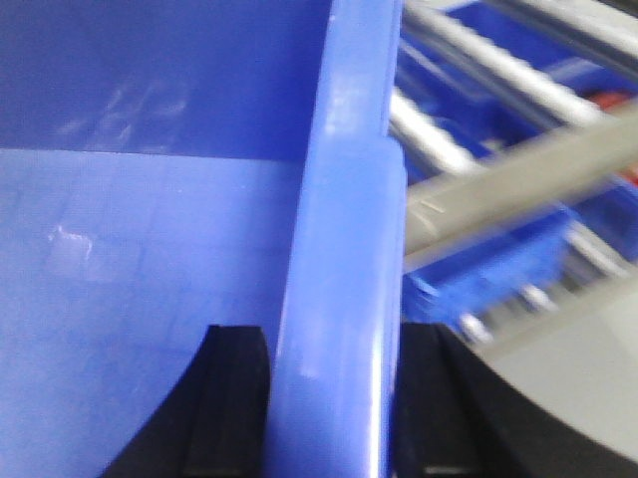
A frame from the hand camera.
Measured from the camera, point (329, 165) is 0.093 m away.
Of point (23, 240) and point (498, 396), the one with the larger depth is point (23, 240).
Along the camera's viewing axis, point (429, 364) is 0.095 m out.
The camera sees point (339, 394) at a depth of 0.092 m.
